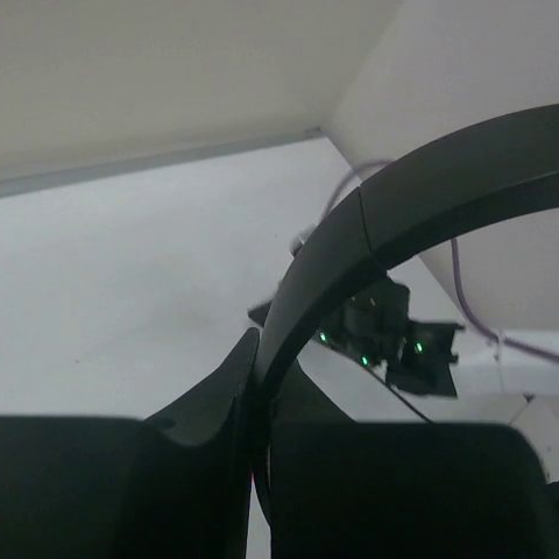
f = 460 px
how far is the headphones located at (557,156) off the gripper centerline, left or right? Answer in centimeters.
Around 4.5 centimeters right.
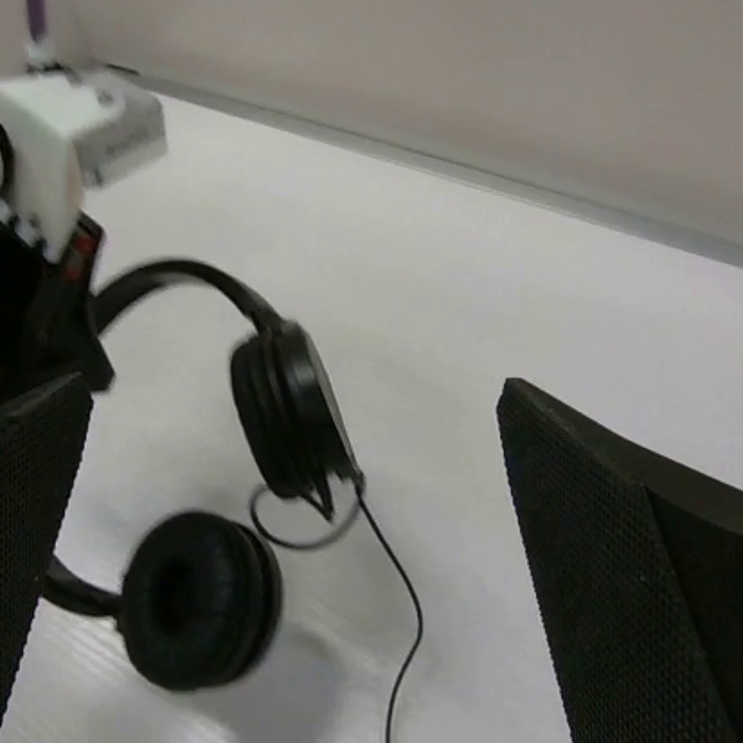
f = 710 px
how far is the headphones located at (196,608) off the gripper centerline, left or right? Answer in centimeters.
Around 4.1 centimeters left.
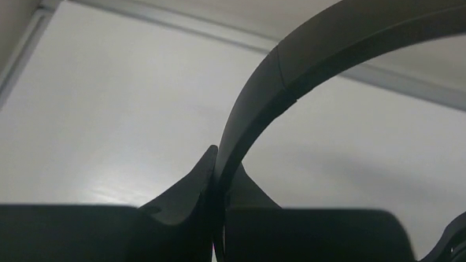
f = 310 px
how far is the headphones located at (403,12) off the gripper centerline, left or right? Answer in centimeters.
Around 4.3 centimeters right.
